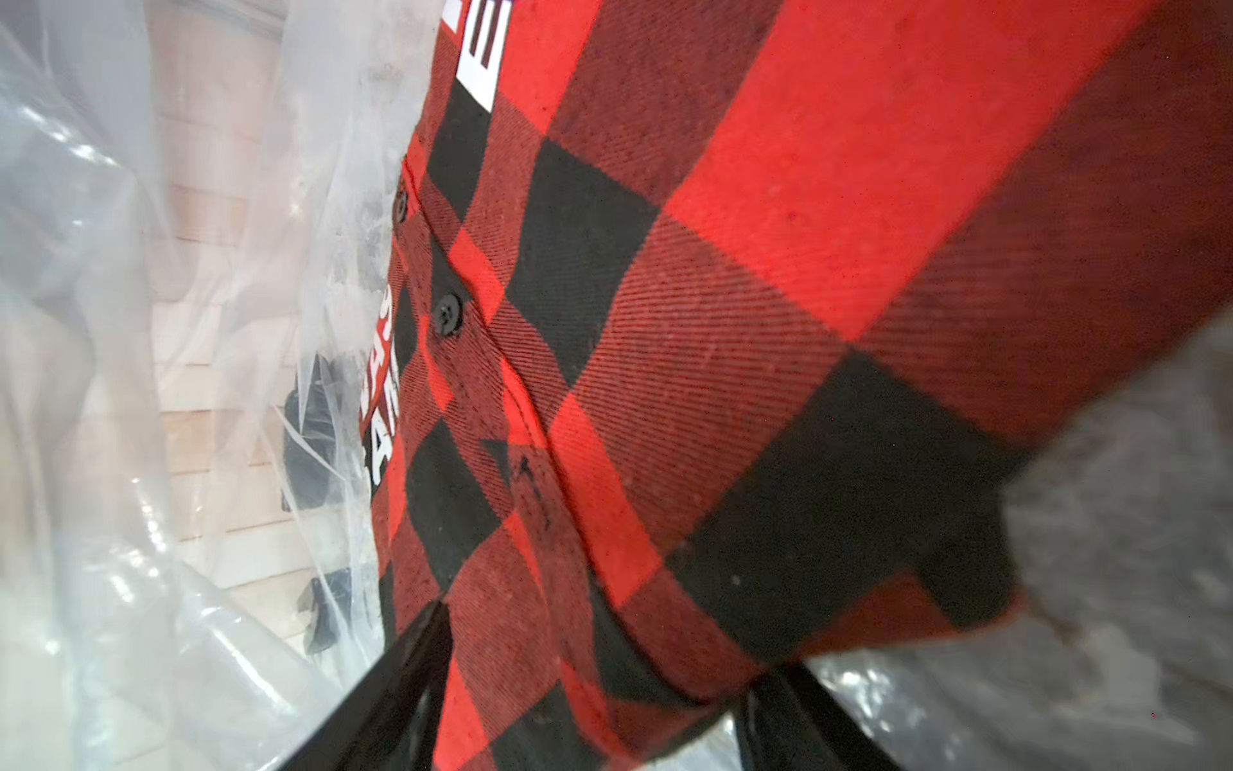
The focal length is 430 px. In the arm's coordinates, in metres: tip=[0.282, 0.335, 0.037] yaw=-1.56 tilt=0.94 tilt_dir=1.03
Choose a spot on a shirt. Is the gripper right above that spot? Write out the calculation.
Shirt: pixel (733, 268)
Spot straight below the gripper: (594, 626)
Offset right in the picture ≈ 0.037 m
Offset up in the picture ≈ 0.067 m
Picture right, in the arm's axes = (cos(yaw), sin(yaw)) = (cos(-1.56), sin(-1.56)) = (0.011, -1.000)
Picture up, in the arm's axes = (-sin(yaw), cos(yaw)) = (1.000, 0.011)
Move = offset right × picture right + offset up × picture up = 0.037 × (0.011, -1.000) + 0.067 × (1.000, 0.011) = (0.067, -0.036) m
New position = tip + move = (0.282, 0.335) + (0.067, -0.036) = (0.349, 0.299) m
Distance to move = √(0.067² + (-0.036)²) = 0.076 m
Lined up (within 0.02 m)? 0.076 ≥ 0.02, so no
